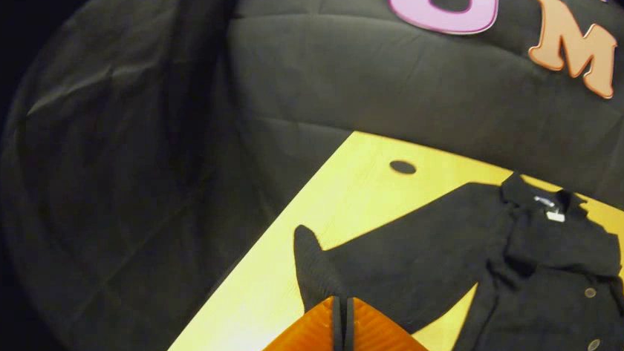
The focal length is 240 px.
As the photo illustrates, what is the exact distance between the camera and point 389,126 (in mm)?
553

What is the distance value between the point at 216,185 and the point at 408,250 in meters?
0.53

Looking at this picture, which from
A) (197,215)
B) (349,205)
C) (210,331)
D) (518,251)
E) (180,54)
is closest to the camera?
(210,331)

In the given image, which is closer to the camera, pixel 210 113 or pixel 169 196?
pixel 169 196

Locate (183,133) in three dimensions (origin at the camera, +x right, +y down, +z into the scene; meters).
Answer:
(-0.293, -0.109, 0.473)

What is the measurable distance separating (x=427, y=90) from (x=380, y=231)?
416 mm

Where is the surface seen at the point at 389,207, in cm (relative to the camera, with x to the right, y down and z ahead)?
(10.4, 4.9, 30.3)

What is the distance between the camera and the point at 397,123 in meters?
0.54

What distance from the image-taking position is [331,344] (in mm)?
76

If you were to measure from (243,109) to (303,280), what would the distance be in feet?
2.08

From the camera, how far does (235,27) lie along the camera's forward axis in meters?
0.57

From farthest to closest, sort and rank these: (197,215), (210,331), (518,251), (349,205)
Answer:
(197,215), (349,205), (518,251), (210,331)

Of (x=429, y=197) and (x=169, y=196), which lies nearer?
(x=429, y=197)

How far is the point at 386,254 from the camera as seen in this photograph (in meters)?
0.23

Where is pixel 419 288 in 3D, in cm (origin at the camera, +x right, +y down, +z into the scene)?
(10.1, 12.5, 18.7)

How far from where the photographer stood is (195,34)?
1.334 ft

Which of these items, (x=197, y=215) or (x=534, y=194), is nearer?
(x=534, y=194)

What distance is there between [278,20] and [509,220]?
74.6cm

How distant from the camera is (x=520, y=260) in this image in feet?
0.57

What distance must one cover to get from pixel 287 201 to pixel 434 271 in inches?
24.47

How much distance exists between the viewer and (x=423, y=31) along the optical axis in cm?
40.8

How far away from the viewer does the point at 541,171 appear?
1.325 feet

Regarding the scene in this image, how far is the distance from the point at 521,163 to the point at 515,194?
0.24 m
